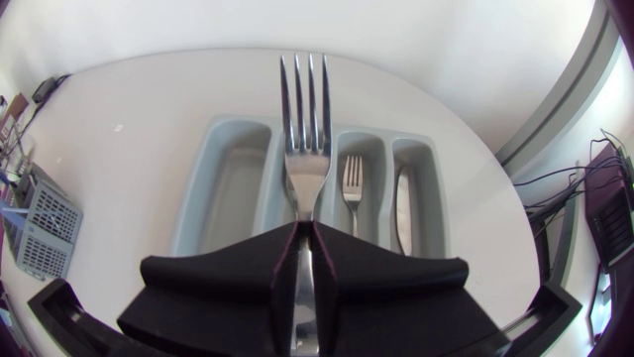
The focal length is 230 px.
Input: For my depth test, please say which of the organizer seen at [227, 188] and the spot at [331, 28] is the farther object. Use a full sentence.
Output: Of the pair the organizer seen at [227, 188] and the spot at [331, 28], the one farther out is the spot at [331, 28].
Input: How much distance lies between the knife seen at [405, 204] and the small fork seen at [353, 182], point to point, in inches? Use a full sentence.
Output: Going straight from the knife seen at [405, 204] to the small fork seen at [353, 182] covers 3.0 in.
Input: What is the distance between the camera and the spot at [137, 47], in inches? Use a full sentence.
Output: The z-distance from the camera to the spot at [137, 47] is 17.9 in.
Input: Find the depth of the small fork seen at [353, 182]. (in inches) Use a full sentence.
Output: By my estimate, the small fork seen at [353, 182] is 10.7 in from the camera.
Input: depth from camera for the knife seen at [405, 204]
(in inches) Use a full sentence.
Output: The knife seen at [405, 204] is at a depth of 10.5 in.
